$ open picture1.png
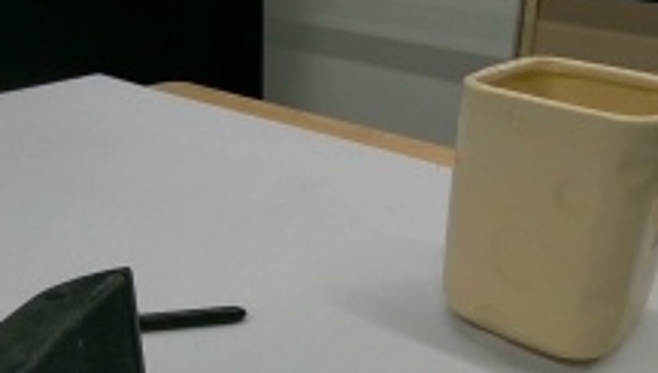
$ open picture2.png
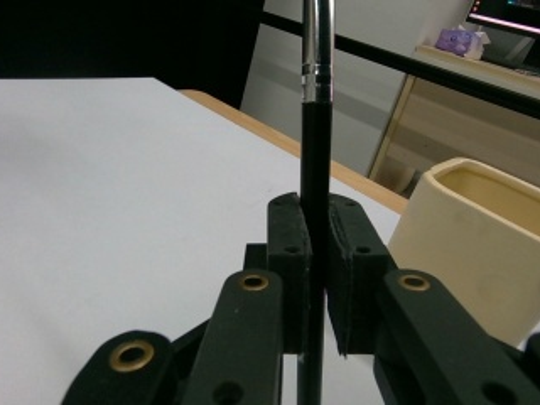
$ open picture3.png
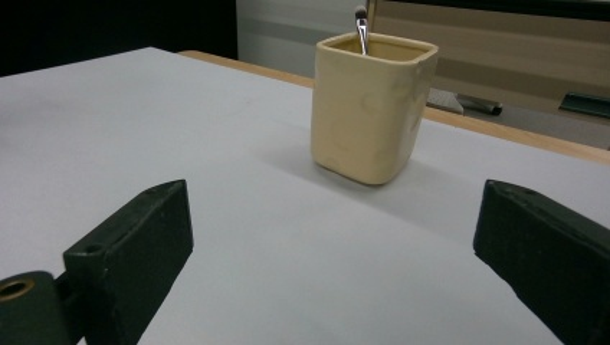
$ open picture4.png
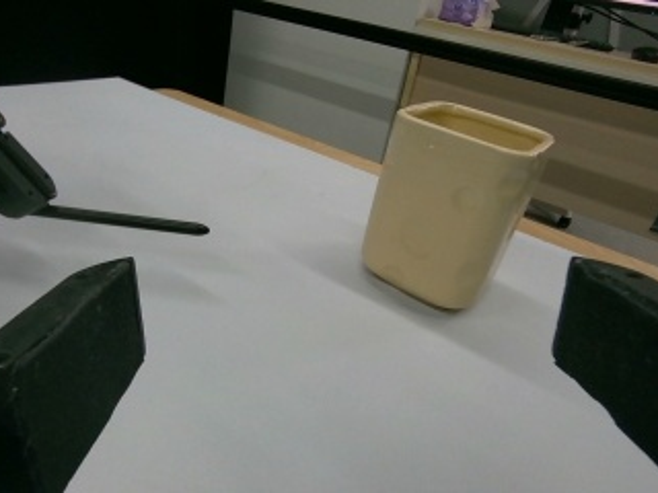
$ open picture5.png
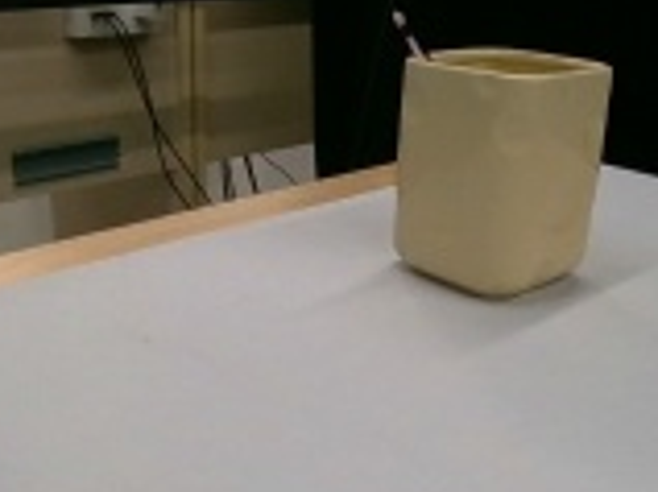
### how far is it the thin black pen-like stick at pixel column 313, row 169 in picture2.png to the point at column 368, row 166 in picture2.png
~148.0 cm

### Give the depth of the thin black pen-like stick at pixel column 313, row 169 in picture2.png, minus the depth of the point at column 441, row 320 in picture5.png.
-33.1 cm

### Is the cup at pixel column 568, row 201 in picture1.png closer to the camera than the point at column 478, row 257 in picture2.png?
no

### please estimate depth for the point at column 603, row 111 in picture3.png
~108.3 cm

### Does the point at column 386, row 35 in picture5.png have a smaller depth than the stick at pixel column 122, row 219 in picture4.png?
no

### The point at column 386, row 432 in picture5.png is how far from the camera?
~32.7 cm

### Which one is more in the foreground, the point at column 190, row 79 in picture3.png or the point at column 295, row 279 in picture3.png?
the point at column 295, row 279 in picture3.png

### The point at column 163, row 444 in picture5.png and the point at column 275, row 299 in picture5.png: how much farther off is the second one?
~12.6 cm

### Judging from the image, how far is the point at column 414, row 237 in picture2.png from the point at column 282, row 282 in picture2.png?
~14.4 cm

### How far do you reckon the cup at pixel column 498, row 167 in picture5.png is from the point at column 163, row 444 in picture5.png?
~20.2 cm

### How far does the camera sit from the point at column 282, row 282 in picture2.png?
~7.0 cm

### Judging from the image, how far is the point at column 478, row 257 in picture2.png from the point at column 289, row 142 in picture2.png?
~41.2 cm

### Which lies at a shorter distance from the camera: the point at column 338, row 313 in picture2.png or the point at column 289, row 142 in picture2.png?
the point at column 338, row 313 in picture2.png

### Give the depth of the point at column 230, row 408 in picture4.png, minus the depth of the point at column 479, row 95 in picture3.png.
-108.7 cm

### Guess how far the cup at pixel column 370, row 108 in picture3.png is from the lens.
~22.8 cm

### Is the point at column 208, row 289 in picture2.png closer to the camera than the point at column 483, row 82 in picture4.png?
yes

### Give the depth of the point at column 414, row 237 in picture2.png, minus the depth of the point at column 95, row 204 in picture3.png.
-4.9 cm

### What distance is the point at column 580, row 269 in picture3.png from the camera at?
~6.1 cm

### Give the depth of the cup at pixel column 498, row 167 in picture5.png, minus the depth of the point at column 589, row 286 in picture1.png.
17.7 cm

